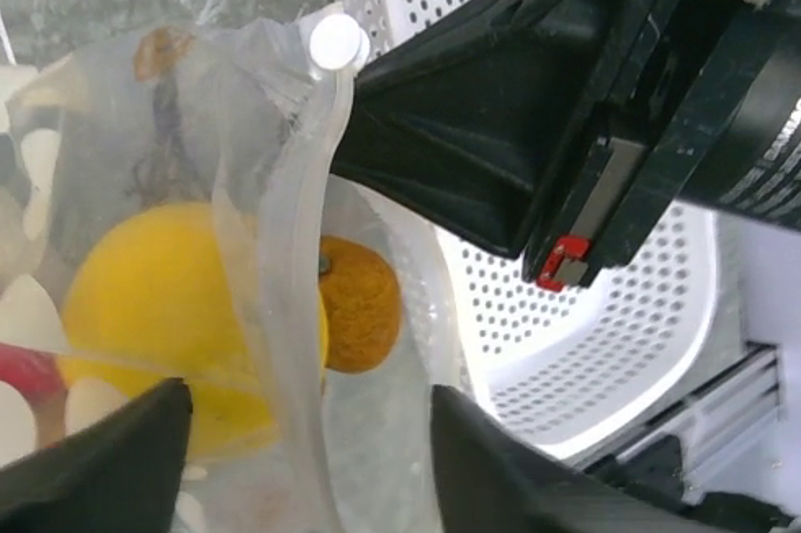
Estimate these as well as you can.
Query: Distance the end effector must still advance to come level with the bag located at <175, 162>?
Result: 8.3 centimeters
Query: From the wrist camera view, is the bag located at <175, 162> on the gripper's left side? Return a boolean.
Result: True
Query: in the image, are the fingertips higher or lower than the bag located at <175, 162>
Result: Lower
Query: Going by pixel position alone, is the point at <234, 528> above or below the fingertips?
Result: Below
